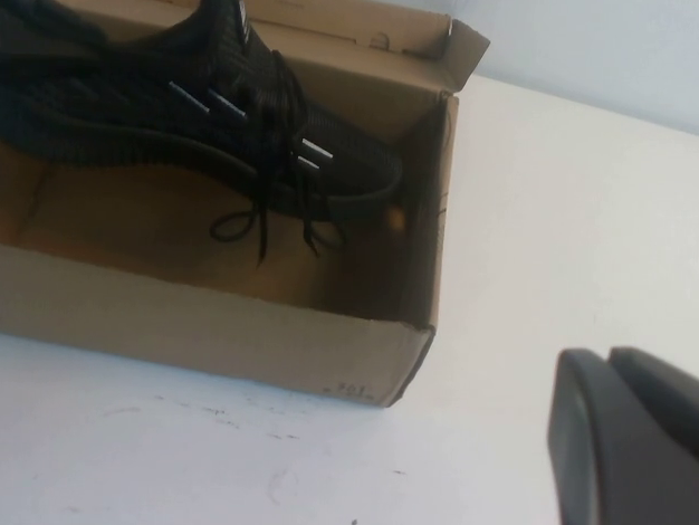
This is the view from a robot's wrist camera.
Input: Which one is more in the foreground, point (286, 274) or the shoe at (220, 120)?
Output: The shoe at (220, 120).
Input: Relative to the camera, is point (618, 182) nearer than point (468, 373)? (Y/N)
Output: N.
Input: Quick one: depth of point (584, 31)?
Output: Around 66.4 cm.
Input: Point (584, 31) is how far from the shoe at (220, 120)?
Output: Around 43.3 cm.
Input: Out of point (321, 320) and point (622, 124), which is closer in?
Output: Point (321, 320).
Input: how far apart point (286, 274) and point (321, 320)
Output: Around 17.2 cm.
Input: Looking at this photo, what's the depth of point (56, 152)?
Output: Around 38.6 cm.
